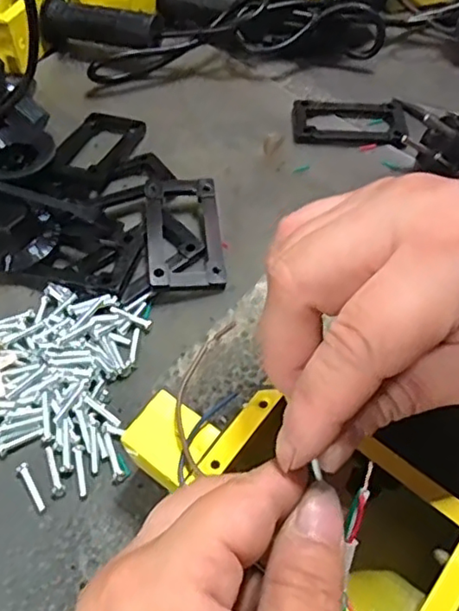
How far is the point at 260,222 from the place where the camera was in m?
0.348

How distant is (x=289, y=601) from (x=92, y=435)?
0.465 ft

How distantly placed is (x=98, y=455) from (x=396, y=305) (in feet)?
0.546

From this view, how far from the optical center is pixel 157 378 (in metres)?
0.293

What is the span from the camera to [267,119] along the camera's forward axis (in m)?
0.412

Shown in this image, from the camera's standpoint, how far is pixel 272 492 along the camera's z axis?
0.172 meters

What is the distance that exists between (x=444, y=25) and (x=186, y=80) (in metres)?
0.219

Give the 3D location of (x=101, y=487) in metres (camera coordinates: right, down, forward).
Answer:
(-0.055, 0.079, 0.261)

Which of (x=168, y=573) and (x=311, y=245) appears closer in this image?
(x=168, y=573)

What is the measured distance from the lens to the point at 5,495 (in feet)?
0.857

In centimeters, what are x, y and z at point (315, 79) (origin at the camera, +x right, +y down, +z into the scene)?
(6.5, -17.2, 44.5)

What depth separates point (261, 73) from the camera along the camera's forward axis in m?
0.443

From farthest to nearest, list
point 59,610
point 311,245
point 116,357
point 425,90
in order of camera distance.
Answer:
1. point 425,90
2. point 116,357
3. point 59,610
4. point 311,245

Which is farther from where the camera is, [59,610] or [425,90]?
[425,90]

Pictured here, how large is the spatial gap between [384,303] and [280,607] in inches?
3.18

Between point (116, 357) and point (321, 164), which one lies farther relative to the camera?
point (321, 164)

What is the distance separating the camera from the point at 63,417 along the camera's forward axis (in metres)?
0.274

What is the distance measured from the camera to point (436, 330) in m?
0.154

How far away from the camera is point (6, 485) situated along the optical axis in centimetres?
26.3

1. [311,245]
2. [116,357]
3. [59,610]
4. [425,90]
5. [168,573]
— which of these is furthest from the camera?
[425,90]

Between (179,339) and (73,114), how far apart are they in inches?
8.14

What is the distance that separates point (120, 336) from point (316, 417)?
161mm

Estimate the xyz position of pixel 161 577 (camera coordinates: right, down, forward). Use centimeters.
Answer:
(-1.6, 6.3, 14.2)
